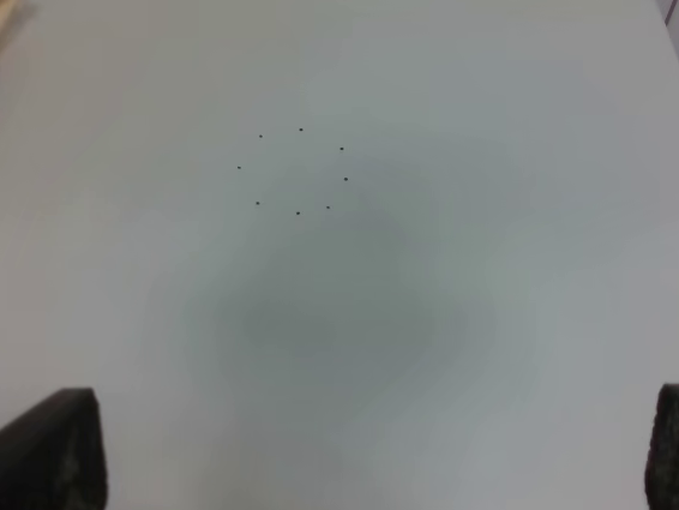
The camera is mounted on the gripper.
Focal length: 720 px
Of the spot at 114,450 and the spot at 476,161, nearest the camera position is the spot at 114,450.
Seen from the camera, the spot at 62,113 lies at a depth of 57.2 centimetres.
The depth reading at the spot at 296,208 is 50.0 centimetres.
